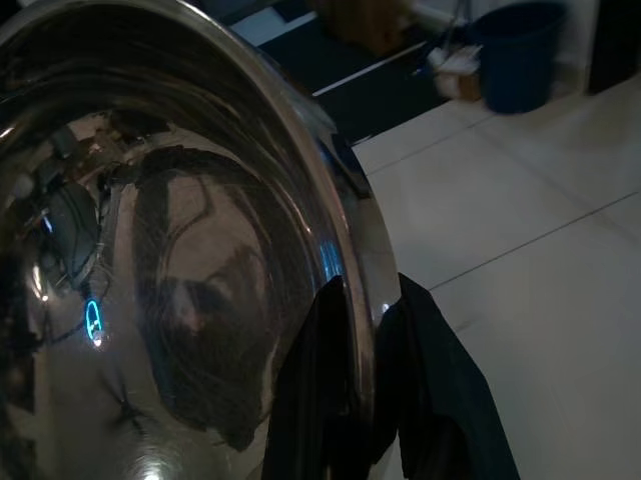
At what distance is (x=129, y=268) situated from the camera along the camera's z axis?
0.492 ft

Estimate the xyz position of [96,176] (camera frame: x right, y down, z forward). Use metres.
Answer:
(-0.082, -0.022, 0.152)

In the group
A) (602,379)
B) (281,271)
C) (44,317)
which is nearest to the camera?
(281,271)

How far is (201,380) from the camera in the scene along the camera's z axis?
0.134 m

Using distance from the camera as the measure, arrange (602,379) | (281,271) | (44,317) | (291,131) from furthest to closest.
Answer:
1. (602,379)
2. (44,317)
3. (281,271)
4. (291,131)

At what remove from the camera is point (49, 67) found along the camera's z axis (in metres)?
0.128

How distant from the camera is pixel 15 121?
151 millimetres

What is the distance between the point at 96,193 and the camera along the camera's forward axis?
153mm

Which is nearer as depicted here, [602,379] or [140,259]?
[140,259]

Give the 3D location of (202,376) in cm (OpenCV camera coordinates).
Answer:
(-3.8, 4.6, 13.4)

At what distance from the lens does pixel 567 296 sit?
875 mm

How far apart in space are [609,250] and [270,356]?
3.355 feet

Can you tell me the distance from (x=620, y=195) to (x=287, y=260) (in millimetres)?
1146

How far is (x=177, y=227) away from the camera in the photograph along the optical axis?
139 mm

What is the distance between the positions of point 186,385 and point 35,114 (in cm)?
10.9

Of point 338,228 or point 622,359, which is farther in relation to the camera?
point 622,359

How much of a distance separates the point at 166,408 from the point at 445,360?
108 millimetres

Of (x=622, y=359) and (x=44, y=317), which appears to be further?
(x=622, y=359)

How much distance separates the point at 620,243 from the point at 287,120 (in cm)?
107.0

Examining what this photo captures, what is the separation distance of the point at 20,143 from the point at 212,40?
116 mm

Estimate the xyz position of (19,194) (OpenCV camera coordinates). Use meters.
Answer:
(-0.117, -0.016, 0.160)

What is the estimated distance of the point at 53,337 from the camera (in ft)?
0.527

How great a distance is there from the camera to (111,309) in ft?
0.502
